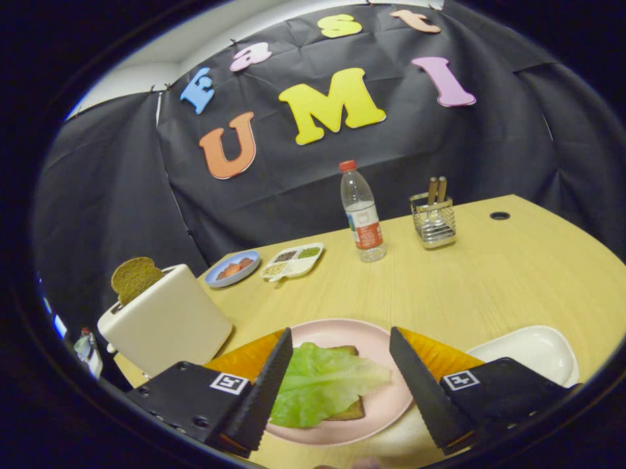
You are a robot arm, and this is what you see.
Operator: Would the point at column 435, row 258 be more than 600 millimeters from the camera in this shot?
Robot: No.
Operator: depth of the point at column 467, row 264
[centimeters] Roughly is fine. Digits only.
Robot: 28
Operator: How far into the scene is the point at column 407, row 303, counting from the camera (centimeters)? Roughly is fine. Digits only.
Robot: 27
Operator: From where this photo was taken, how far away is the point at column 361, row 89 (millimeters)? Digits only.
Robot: 595
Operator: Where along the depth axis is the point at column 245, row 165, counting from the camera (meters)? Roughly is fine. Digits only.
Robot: 0.84
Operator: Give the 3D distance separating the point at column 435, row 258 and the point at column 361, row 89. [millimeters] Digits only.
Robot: 737
